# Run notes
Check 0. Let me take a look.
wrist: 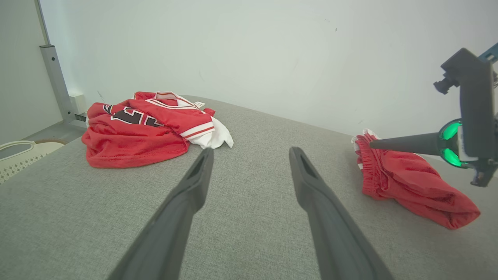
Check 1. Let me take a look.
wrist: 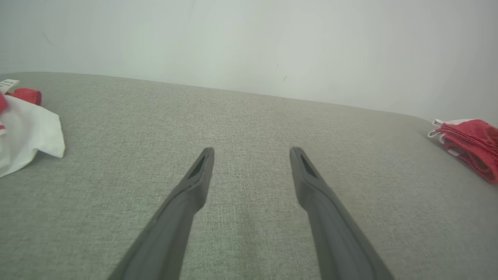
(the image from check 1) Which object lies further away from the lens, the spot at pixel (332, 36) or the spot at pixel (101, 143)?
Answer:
the spot at pixel (332, 36)
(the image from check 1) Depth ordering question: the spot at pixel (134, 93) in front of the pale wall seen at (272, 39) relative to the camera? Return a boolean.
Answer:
true
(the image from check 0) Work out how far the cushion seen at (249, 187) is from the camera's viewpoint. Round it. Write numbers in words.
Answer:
twenty-six centimetres
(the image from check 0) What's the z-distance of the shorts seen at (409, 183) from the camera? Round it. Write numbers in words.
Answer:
twenty-five centimetres
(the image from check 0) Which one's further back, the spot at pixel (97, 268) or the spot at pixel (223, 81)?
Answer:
the spot at pixel (223, 81)
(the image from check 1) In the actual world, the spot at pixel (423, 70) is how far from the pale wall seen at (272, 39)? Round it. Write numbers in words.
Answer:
fifty-four centimetres
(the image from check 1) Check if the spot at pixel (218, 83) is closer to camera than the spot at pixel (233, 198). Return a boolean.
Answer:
false
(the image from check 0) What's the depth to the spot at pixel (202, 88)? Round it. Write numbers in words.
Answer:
sixty-eight centimetres
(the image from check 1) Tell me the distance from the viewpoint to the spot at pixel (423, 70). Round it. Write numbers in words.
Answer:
sixty-one centimetres
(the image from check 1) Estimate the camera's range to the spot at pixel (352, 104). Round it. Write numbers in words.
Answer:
sixty-four centimetres
